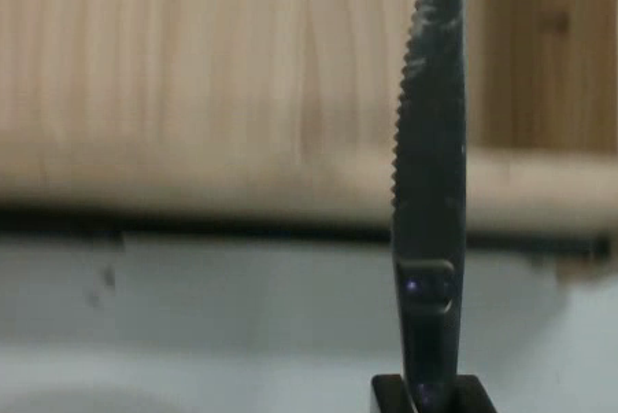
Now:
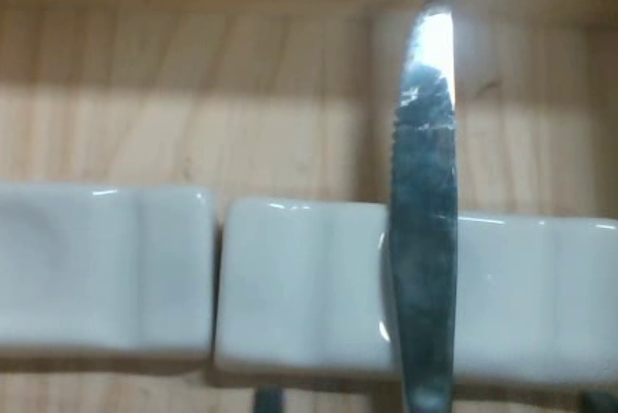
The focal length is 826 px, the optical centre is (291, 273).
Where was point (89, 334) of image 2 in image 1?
out of view
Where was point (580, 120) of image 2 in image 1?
out of view
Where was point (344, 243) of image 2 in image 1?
out of view
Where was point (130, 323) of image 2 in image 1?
out of view
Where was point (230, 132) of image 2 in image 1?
out of view
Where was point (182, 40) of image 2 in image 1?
out of view
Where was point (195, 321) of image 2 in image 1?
out of view
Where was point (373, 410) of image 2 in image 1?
out of view
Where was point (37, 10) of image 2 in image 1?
out of view
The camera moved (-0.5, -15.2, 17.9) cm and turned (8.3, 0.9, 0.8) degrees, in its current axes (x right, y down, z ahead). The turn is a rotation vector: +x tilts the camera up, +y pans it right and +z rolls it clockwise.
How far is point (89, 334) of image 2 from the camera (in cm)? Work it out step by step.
Match in image 1: out of view, so can't triangulate
Depth ≈ 21.6 cm
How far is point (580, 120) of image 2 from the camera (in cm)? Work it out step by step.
Match in image 1: out of view, so can't triangulate
Depth ≈ 25.4 cm
